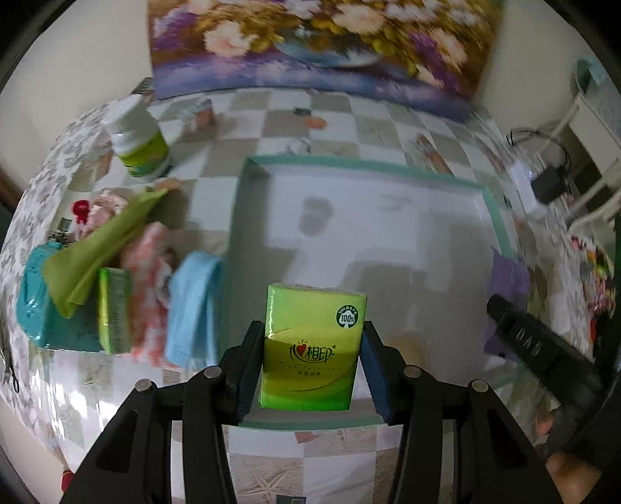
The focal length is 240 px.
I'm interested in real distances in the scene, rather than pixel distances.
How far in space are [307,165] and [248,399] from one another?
0.697 ft

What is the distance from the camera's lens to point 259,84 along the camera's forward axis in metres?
0.306

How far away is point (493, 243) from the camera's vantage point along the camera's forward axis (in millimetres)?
227

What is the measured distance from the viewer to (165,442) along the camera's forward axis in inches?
2.02

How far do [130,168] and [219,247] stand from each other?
153mm

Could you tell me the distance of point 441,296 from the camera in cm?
20.4

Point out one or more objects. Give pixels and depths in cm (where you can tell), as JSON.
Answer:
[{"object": "teal pack", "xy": [35, 306]}, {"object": "green label", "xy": [138, 140], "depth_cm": 17.2}, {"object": "green tissue pack", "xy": [311, 345], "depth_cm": 10.5}, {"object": "blue cloth", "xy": [194, 306], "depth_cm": 13.3}, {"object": "green cloth", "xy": [101, 248]}, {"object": "pink patterned cloth", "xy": [148, 271], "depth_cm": 15.7}]

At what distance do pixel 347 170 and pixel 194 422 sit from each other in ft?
0.792

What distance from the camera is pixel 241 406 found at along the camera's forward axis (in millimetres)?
69

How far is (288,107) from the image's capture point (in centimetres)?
28.8

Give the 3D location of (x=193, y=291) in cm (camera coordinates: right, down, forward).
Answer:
(-7.2, 1.6, 13.4)

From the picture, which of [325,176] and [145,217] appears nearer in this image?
[145,217]

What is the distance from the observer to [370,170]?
0.230 meters

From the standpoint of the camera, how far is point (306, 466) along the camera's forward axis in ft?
0.473

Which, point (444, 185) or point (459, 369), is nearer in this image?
point (459, 369)

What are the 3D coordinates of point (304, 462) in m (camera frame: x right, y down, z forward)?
(-0.004, 0.160, 0.146)

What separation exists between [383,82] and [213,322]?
0.421 metres

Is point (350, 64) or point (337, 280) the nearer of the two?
point (337, 280)
